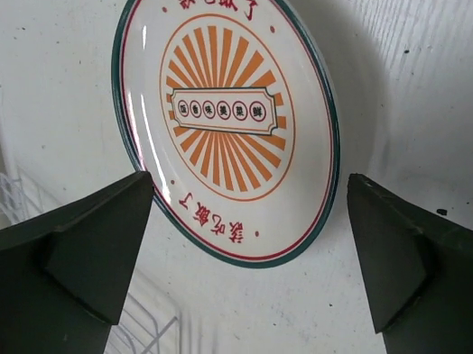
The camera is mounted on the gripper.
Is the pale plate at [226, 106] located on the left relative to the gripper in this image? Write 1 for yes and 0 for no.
1

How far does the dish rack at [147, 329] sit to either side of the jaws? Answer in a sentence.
The off-center distance of the dish rack from the gripper centerline is 12.2 cm left.

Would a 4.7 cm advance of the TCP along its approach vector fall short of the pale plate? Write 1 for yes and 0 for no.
1

